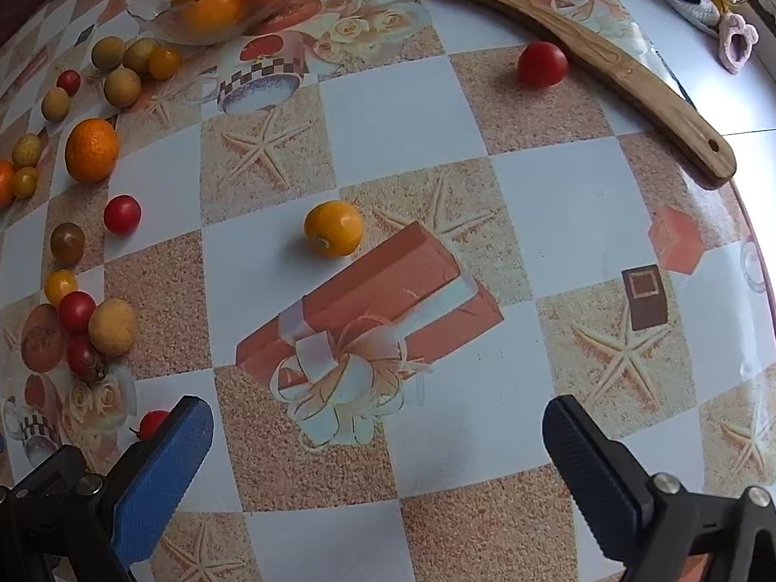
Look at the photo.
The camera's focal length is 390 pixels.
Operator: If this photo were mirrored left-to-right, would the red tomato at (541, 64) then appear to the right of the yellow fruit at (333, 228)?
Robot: No.
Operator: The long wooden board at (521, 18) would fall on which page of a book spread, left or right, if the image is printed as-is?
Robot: Right.
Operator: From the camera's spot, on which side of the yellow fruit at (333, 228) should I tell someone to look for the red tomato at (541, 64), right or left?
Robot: Right.
